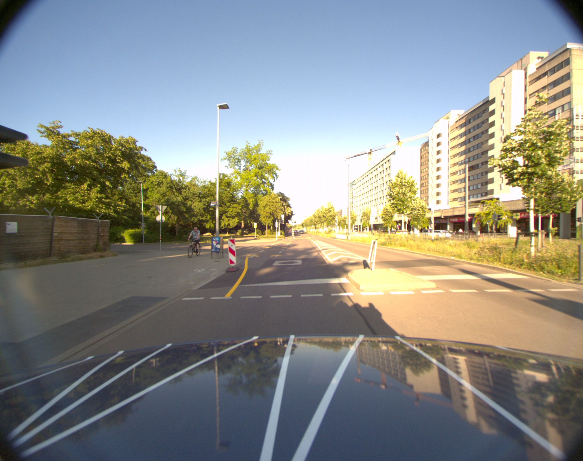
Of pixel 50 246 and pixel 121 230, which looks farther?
pixel 121 230

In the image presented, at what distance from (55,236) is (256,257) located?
31.1ft

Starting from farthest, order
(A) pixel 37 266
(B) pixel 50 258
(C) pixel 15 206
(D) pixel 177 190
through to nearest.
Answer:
(D) pixel 177 190
(C) pixel 15 206
(B) pixel 50 258
(A) pixel 37 266

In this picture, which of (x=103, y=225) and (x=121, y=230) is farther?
(x=121, y=230)

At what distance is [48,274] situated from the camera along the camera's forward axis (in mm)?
7735

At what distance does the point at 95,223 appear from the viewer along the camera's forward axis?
38.0 ft

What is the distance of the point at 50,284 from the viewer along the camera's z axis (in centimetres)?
643

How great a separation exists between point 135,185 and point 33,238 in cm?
5889

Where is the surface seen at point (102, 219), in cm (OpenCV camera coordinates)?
(-1202, -86, 1291)

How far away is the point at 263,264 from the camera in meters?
10.3

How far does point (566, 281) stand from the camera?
565cm

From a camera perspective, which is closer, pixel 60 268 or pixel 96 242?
pixel 60 268

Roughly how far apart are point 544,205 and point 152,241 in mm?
42536

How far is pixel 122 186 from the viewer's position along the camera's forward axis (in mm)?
14689

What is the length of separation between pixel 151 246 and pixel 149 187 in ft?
175

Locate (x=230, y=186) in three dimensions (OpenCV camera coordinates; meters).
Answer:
(-13.45, -9.83, 44.08)

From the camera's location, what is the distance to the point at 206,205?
31.7 metres

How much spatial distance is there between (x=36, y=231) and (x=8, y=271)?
187 cm

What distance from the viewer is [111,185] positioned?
14.4m

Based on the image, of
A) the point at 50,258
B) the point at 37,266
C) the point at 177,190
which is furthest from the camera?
the point at 177,190

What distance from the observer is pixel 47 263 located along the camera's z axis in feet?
30.3

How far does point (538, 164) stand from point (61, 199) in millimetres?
22265

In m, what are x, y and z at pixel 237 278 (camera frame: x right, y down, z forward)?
(-2.00, 1.64, 7.43)
